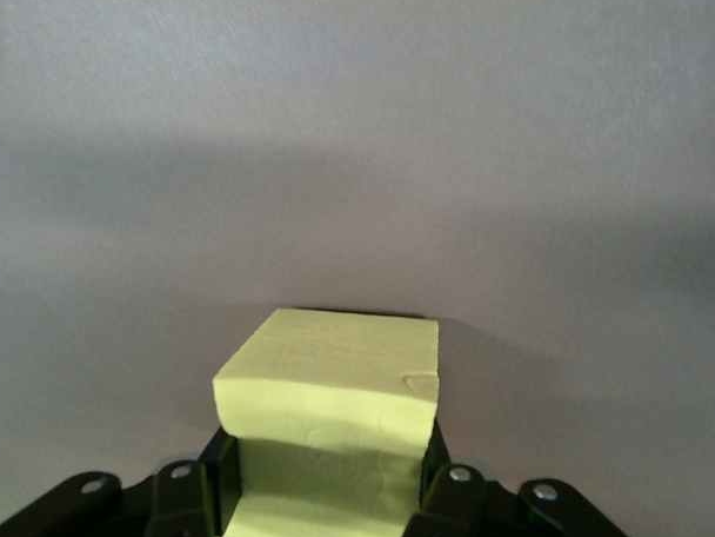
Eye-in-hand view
Operator: What depth would a depth sensor at the camera report for pixel (235, 512)?
Robot: 5.5 inches from the camera.
Operator: Which sits closer to the camera, pixel (685, 170) or pixel (92, 209), in this frame?
Robot: Pixel (685, 170) is in front.
Operator: Find the distance between pixel (100, 435) and the camera.
Robot: I'd say 8.8 inches.
Operator: How far from the camera would you say pixel (565, 72) is?
Robot: The depth is 5.9 inches.
